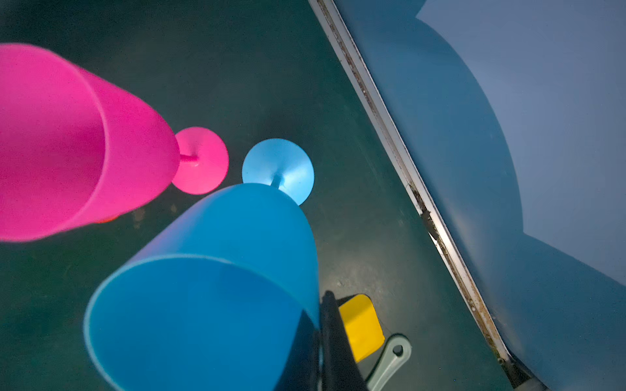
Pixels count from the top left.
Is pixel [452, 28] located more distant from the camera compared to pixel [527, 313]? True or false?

false

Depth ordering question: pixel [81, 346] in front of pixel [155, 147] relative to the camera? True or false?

false

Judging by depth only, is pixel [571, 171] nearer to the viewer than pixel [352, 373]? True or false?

false

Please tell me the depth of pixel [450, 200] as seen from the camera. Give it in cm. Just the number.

28.4

